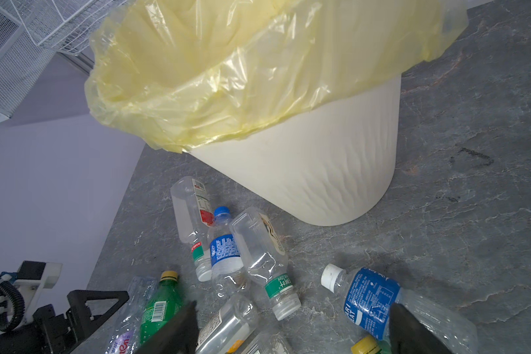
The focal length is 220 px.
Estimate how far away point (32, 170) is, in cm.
55.9
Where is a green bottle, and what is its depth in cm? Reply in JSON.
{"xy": [165, 303], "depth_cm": 39.8}
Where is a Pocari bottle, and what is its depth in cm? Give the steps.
Position in the image: (230, 281)
Edges: (213, 221), (233, 293)
Size in pixels = √((233 − 213)² + (293 − 221)²) = 75 px
Physical size ≈ 12.5 cm
Distance from the camera = focal length × physical size / size in pixels = 220 × 12.5 / 75 = 36.7 cm
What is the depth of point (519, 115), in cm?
30.8
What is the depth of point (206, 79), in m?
0.105
